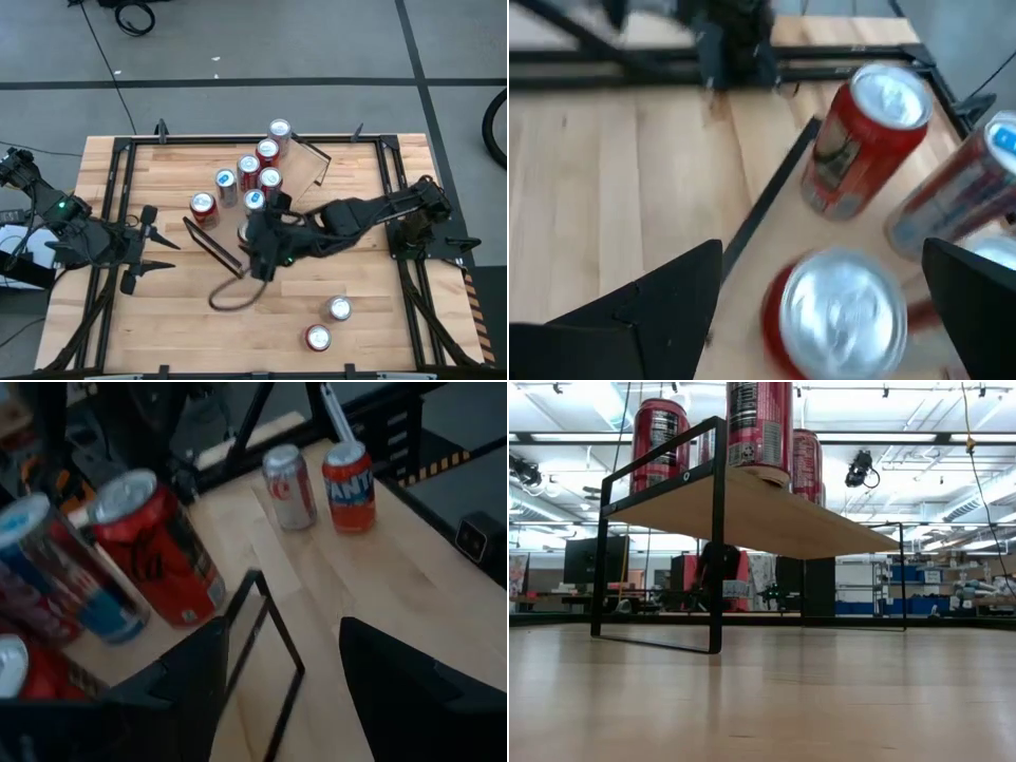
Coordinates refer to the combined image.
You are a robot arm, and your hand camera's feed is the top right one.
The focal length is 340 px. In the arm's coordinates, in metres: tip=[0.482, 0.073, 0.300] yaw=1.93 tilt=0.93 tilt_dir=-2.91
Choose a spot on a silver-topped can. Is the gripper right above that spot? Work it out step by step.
Silver-topped can: at (842, 310)
Where the gripper would land: (802, 288)
Gap right in the image ≈ 0.016 m
Gap up in the image ≈ -0.009 m
Image right, in the arm's axes = (cos(yaw), sin(yaw)) = (cos(1.93), sin(1.93)) = (-0.352, 0.936)
Image up, in the arm's axes = (-sin(yaw), cos(yaw)) = (-0.936, -0.352)
Move = gap right * image right + gap up * image up = 0.016 * (-0.352, 0.936) + (-0.009) * (-0.936, -0.352) = (0.003, 0.018) m
Goal = tip + move = (0.482, 0.073) + (0.003, 0.018) = (0.485, 0.091) m
Length of the move = sqrt(0.003^2 + 0.018^2) = 0.018 m
Lined up (within 0.02 m)? 0.018 < 0.02, so yes
